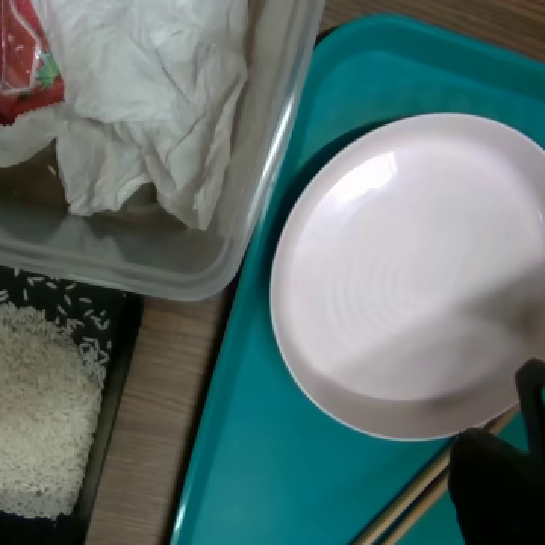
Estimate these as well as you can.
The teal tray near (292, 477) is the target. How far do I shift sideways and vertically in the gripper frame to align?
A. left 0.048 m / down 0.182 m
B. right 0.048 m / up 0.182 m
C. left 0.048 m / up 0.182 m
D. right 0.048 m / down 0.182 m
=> D
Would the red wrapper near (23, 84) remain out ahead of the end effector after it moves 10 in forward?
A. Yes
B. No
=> B
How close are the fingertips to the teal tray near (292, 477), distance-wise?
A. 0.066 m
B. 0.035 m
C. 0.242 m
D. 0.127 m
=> C
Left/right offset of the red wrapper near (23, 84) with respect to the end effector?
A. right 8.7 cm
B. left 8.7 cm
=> B
